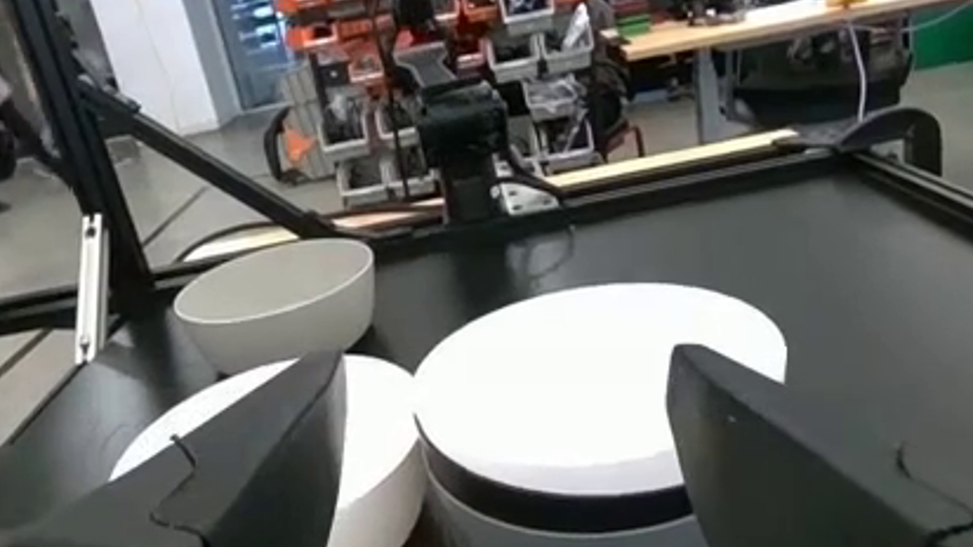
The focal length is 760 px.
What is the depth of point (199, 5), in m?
5.338
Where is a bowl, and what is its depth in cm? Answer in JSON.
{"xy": [265, 328], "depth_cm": 55.9}
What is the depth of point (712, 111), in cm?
301.6
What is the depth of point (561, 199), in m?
0.826
